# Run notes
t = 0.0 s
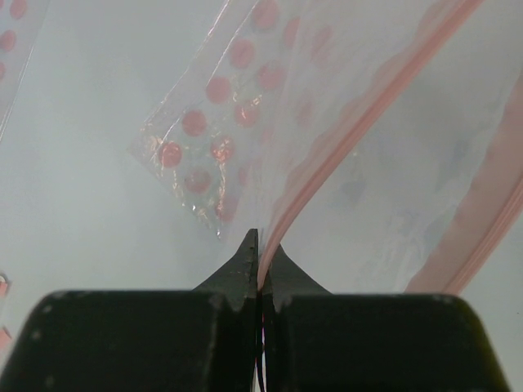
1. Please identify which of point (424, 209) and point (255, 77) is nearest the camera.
The nearer one is point (424, 209).
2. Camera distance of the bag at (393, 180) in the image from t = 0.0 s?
The bag at (393, 180) in the image from t = 0.0 s sits about 0.274 meters away.
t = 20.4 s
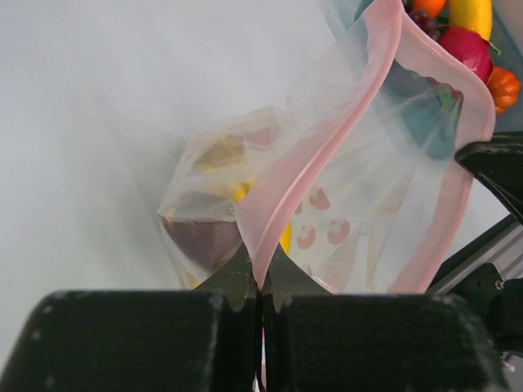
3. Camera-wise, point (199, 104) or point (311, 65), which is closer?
Point (199, 104) is closer.
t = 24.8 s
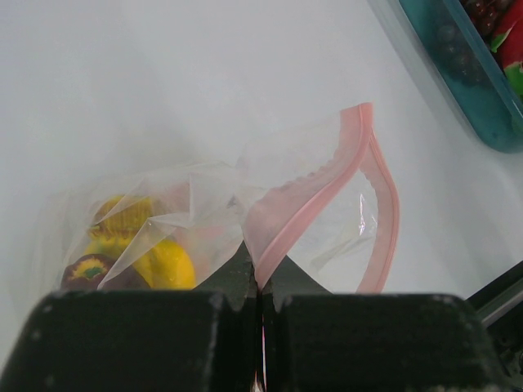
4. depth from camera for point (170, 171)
Close to 0.339 meters.
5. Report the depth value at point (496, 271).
The depth is 0.403 meters.
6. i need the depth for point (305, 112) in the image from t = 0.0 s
Depth: 0.301 meters.
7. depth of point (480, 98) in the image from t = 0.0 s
About 0.259 meters from the camera.
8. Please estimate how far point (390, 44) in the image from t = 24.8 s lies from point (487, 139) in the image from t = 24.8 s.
They're about 0.185 meters apart.
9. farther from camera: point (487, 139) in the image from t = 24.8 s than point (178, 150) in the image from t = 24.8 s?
Yes.
